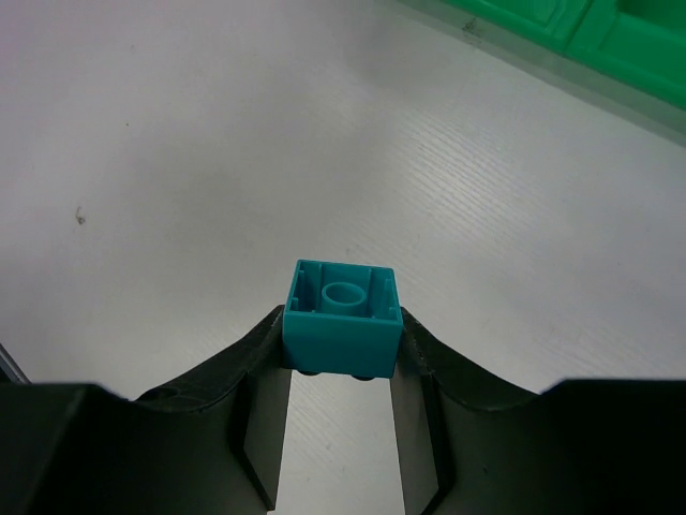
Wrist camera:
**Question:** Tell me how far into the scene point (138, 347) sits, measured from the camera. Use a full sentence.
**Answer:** The camera sees point (138, 347) at a depth of 33.7 cm.

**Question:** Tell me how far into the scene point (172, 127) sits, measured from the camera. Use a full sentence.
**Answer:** The camera sees point (172, 127) at a depth of 35.7 cm.

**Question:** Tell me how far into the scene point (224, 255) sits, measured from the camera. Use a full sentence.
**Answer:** The camera sees point (224, 255) at a depth of 32.6 cm.

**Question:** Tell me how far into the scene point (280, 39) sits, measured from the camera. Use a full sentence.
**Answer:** The camera sees point (280, 39) at a depth of 33.8 cm.

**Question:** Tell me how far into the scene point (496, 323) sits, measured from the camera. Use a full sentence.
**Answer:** The camera sees point (496, 323) at a depth of 26.4 cm.

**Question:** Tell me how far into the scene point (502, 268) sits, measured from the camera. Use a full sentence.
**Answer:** The camera sees point (502, 268) at a depth of 26.8 cm.

